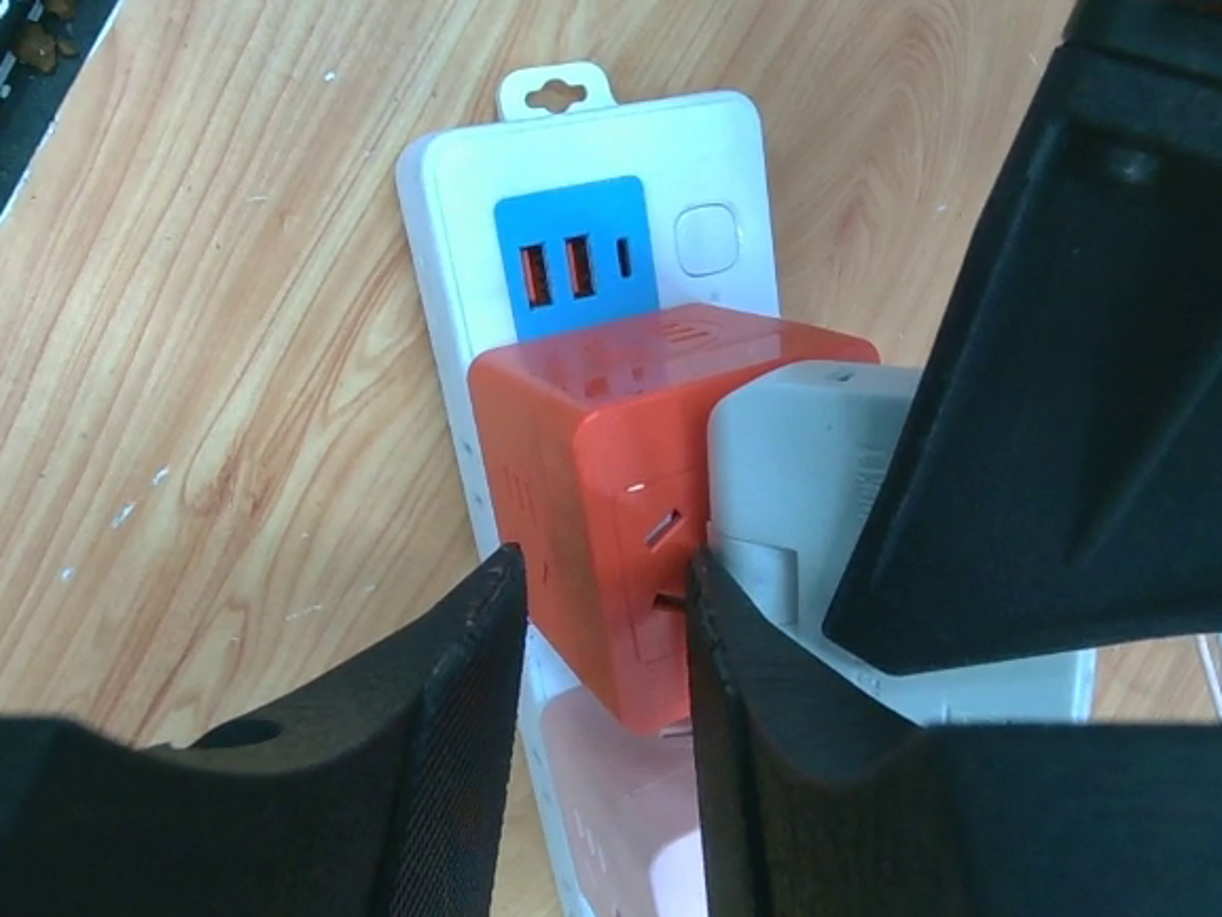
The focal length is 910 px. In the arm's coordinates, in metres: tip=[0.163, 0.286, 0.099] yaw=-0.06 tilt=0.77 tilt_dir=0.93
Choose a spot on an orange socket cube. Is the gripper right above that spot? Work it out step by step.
Orange socket cube: pixel (594, 397)
Going straight down, the gripper lands at: (603, 563)
Error right in the image ≈ -0.002 m
Error up in the image ≈ 0.028 m
Image right, in the arm's axes = (cos(yaw), sin(yaw)) = (cos(-0.06), sin(-0.06)) = (0.998, -0.060)
Image up, in the arm's axes = (-sin(yaw), cos(yaw)) = (0.060, 0.998)
Move = error right × image right + error up × image up = -0.002 × (0.998, -0.060) + 0.028 × (0.060, 0.998) = (0.000, 0.028) m
Goal = tip + move = (0.163, 0.286) + (0.000, 0.028) = (0.163, 0.314) m
Distance to move = √(0.000² + 0.028²) = 0.028 m
Lined up (within 0.02 m)? 0.028 ≥ 0.02, so no
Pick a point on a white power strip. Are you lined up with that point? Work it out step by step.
White power strip: pixel (683, 142)
Going straight down, the gripper lands at: (603, 563)
Error right in the image ≈ 0.045 m
Error up in the image ≈ 0.071 m
Image right, in the arm's axes = (cos(yaw), sin(yaw)) = (cos(-0.06), sin(-0.06)) = (0.998, -0.060)
Image up, in the arm's axes = (-sin(yaw), cos(yaw)) = (0.060, 0.998)
Move = error right × image right + error up × image up = 0.045 × (0.998, -0.060) + 0.071 × (0.060, 0.998) = (0.049, 0.068) m
Goal = tip + move = (0.163, 0.286) + (0.049, 0.068) = (0.212, 0.354) m
Distance to move = √(0.049² + 0.068²) = 0.084 m
Lined up (within 0.02 m)? 0.084 ≥ 0.02, so no
